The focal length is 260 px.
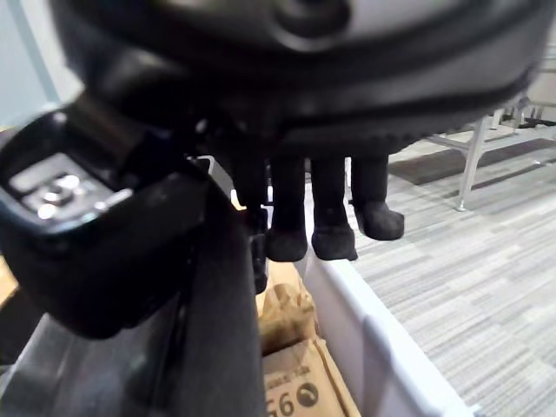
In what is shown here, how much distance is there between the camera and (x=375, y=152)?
0.231 feet

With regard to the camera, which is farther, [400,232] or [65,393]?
[400,232]

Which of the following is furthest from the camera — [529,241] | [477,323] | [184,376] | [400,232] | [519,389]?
[529,241]

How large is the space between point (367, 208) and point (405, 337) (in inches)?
4.06

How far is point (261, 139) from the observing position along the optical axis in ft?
0.198

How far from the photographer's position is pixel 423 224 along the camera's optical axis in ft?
3.772

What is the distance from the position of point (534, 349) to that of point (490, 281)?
23.9cm

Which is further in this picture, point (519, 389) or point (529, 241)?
point (529, 241)

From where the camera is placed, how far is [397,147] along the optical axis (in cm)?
6.8

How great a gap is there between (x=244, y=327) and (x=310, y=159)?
5.9cm

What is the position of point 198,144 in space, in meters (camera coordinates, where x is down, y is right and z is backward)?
(-0.016, -0.020, -0.060)

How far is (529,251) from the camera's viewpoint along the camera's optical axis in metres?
0.979

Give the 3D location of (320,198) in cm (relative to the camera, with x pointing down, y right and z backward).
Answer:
(-0.7, 1.6, -11.2)

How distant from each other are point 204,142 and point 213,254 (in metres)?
0.026

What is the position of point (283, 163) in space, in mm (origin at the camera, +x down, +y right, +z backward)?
(-18, 0, -91)

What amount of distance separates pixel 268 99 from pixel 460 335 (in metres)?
0.921

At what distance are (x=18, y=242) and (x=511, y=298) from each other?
112.3cm

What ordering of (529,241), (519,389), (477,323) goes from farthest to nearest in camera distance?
(529,241), (477,323), (519,389)

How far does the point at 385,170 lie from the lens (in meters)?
0.108

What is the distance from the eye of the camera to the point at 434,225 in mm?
1145

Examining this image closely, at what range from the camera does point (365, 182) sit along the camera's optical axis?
110 millimetres

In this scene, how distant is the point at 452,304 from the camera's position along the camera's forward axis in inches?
32.31
